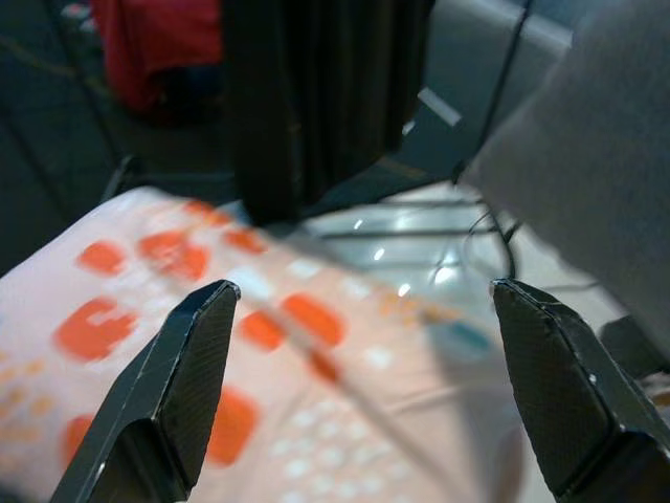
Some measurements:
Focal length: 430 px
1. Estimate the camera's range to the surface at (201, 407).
Its depth is about 8 centimetres.
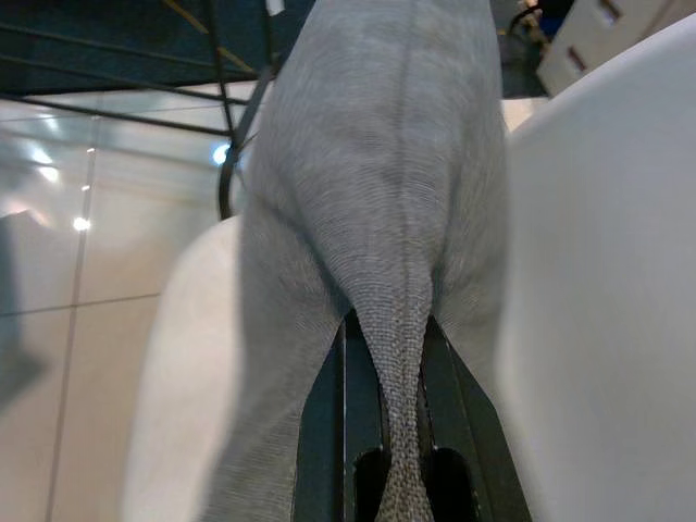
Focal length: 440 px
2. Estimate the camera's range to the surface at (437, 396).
Its depth is about 7 centimetres.
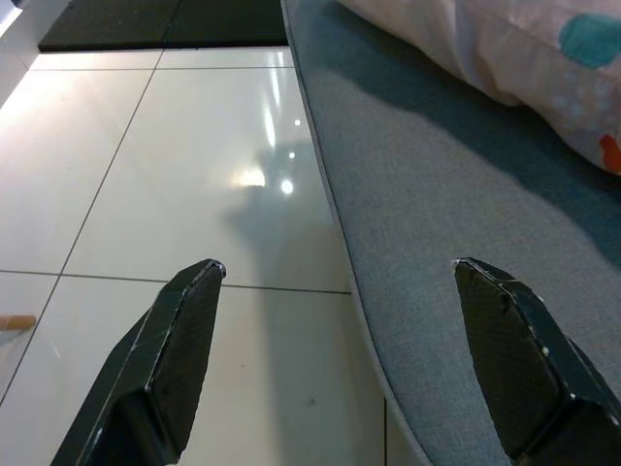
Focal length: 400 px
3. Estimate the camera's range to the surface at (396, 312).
Its depth is about 25 centimetres.
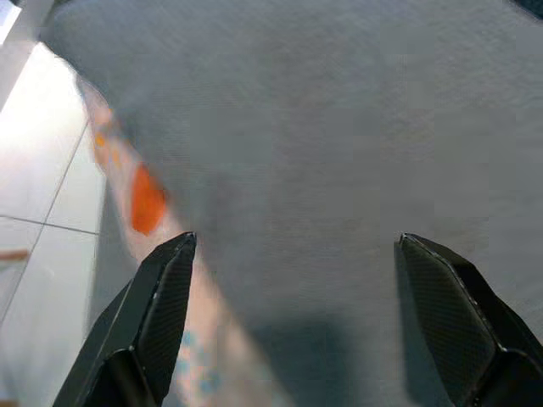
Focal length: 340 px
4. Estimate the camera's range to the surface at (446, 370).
Its depth is about 8 centimetres.
